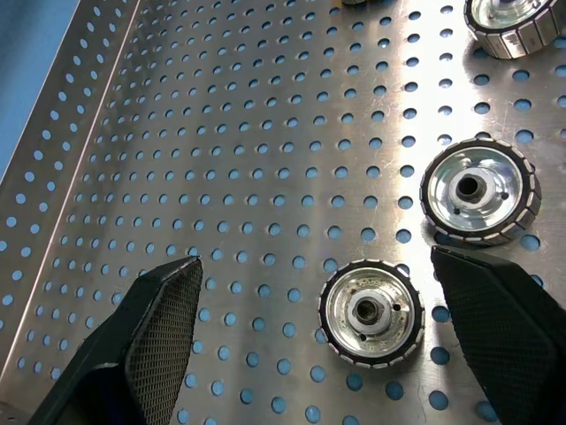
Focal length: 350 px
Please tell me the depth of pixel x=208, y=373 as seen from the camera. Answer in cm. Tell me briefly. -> 16.6 centimetres from the camera.
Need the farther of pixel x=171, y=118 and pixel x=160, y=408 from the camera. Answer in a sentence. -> I think pixel x=171, y=118.
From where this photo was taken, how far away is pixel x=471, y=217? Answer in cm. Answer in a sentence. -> It's 13.2 centimetres away.
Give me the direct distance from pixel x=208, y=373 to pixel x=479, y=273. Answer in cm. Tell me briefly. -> Approximately 13.4 centimetres.
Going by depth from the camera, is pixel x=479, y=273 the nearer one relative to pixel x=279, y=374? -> yes
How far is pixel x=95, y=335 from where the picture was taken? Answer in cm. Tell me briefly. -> 6.6 centimetres from the camera.
